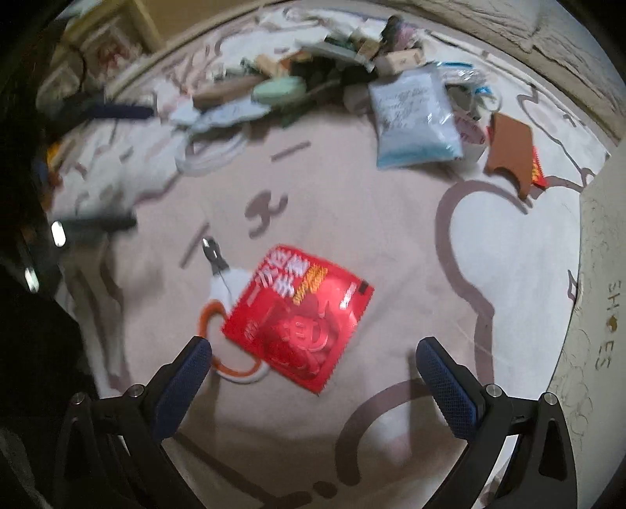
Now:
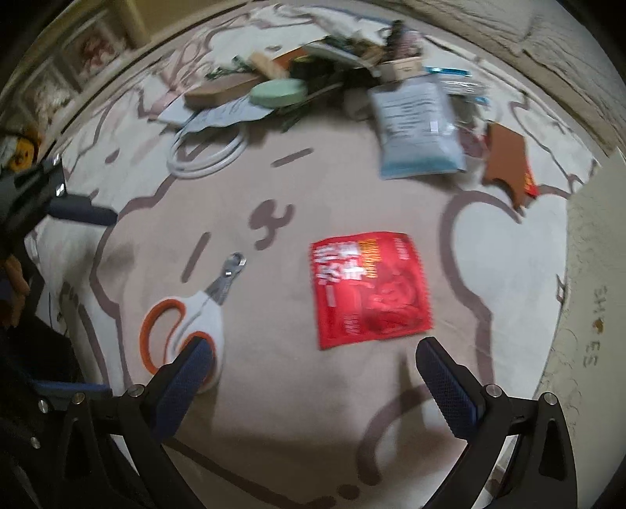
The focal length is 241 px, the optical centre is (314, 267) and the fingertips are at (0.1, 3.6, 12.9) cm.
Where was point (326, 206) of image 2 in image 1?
[321, 196]
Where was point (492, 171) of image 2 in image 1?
[495, 160]
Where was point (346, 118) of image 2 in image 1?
[346, 113]
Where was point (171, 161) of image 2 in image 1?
[179, 159]
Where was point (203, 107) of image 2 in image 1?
[208, 107]
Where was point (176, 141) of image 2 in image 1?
[184, 140]
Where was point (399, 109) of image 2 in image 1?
[395, 100]
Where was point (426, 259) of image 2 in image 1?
[422, 250]
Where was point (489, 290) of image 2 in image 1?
[491, 284]
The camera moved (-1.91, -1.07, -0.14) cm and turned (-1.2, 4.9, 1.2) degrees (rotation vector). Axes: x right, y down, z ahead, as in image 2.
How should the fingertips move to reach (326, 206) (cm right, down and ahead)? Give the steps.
Same point in image 1: (321, 196)
Lens distortion: small
With the camera's turn undone = (321, 196) rotated by (1.2, -4.9, -1.2) degrees = (299, 190)
Parallax in x = 299 − 326 = -27 px
Pixels from centre = 299 − 314 = -15 px
Depth = (focal length × move right − pixels from centre × move ahead) ÷ parallax = (241 × (-1.91) − (-15) × (-0.14)) ÷ (-27) = (-460.31 − 2.1) ÷ (-27) = -462.41 ÷ (-27) = 17.1 cm
Right of the camera ≈ 0.8 cm
Down from the camera ≈ -4.5 cm
Offset = (right, down, depth) − fingertips = (0.8, -4.5, 17.1) − (0.1, 3.6, 12.9) = (0.7, -8.1, 4.2) cm
Would closing now pinch that exact spot? no
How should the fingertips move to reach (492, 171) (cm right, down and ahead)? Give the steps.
Same point in image 1: (495, 160)
Lens distortion: noticeable, but triangulation still works here
With the camera's turn undone = (495, 160) rotated by (1.2, -4.9, -1.2) degrees = (464, 157)
Parallax in x = 464 − 492 = -28 px
Pixels from centre = 464 − 314 = 150 px
Depth = (focal length × move right − pixels from centre × move ahead) ÷ parallax = (241 × (-1.91) − 150 × (-0.14)) ÷ (-28) = (-460.31 − (-21)) ÷ (-28) = -439.31 ÷ (-28) = 15.7 cm
Right of the camera ≈ 15.6 cm
Down from the camera ≈ -8.4 cm
Offset = (right, down, depth) − fingertips = (15.6, -8.4, 15.7) − (0.1, 3.6, 12.9) = (15.5, -12.0, 2.8) cm
Would closing now pinch that exact spot? no
